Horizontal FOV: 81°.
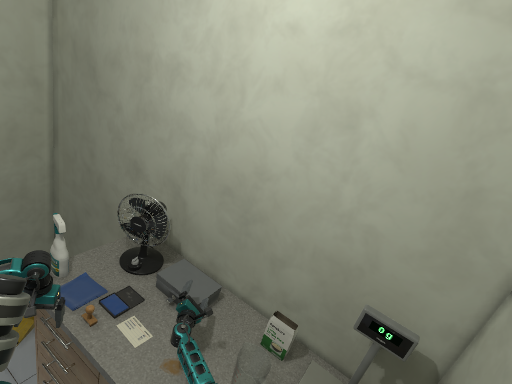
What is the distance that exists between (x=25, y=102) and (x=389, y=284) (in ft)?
7.50

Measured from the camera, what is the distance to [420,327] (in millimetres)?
1022

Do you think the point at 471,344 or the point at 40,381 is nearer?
the point at 471,344

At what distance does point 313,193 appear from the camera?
1131mm

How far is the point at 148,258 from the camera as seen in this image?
148.1cm

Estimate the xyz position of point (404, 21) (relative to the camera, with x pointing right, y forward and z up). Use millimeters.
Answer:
(432, 865, 497)

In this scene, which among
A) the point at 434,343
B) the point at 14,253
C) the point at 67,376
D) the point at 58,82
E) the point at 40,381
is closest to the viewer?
the point at 434,343

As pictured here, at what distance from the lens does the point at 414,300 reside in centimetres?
101.4

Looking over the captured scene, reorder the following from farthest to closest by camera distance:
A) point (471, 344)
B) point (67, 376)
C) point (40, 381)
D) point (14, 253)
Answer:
point (14, 253) → point (40, 381) → point (67, 376) → point (471, 344)

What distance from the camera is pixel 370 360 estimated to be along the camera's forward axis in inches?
39.93

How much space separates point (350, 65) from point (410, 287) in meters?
0.77

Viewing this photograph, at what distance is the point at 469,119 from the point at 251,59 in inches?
29.95

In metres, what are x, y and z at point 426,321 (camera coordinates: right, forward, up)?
(0.578, 1.007, -0.439)

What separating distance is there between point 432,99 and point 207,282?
113.2cm

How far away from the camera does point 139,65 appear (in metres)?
1.49

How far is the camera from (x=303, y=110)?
1084mm

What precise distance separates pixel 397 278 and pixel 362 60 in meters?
0.74

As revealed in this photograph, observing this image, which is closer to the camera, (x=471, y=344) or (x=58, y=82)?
(x=471, y=344)

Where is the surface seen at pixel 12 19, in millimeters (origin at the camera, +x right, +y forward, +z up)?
(-1364, 1663, 966)

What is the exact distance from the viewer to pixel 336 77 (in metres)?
1.00

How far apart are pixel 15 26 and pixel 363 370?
2.43m

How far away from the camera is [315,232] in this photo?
116.1cm

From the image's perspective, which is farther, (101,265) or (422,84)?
(101,265)
